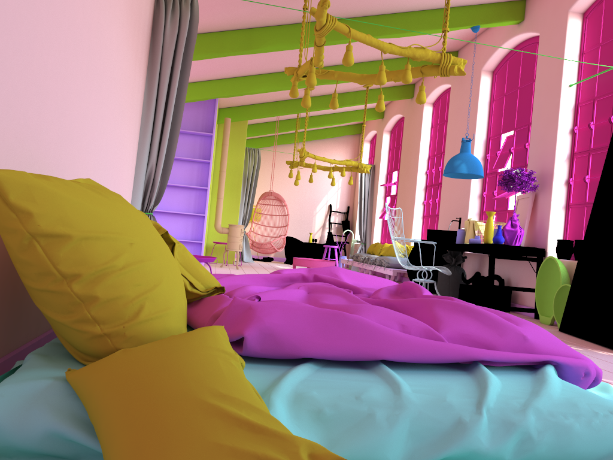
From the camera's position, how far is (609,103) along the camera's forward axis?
5.66 meters

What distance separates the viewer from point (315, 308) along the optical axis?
1.85 metres

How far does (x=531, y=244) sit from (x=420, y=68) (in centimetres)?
274

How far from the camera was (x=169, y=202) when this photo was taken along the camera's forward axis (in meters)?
9.32

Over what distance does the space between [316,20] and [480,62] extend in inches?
190

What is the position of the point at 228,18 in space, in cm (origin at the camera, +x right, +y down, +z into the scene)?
(-89, -249, 607)

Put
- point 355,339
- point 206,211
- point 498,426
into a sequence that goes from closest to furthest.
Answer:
point 498,426 → point 355,339 → point 206,211

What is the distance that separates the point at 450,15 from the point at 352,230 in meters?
8.65

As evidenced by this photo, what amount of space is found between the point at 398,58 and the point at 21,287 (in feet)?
26.2

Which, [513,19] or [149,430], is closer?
[149,430]

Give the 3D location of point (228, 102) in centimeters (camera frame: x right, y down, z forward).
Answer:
(-148, -253, 1003)

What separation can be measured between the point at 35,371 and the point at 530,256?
5882mm

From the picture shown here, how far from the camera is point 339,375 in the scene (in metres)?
1.72

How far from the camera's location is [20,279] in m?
2.07

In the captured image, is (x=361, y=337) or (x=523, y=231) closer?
(x=361, y=337)

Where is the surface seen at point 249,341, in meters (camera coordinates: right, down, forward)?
(-0.18, 0.34, 1.72)

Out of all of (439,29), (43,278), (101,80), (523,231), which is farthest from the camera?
(439,29)

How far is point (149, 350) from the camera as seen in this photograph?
1.37m

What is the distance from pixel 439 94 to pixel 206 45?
534cm

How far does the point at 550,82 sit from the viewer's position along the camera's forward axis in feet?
20.9

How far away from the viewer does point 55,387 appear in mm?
1432

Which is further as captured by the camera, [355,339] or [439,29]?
[439,29]

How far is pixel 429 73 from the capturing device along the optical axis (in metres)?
4.98
